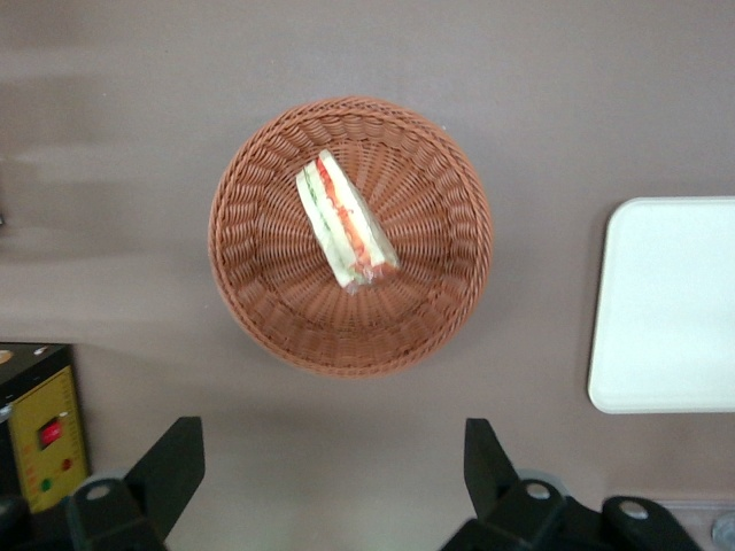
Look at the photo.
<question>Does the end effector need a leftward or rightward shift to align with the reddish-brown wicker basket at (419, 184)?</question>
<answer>right</answer>
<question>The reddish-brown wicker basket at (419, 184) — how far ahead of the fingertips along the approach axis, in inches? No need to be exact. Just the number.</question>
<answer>14</answer>
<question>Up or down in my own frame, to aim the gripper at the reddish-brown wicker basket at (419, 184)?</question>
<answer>up</answer>
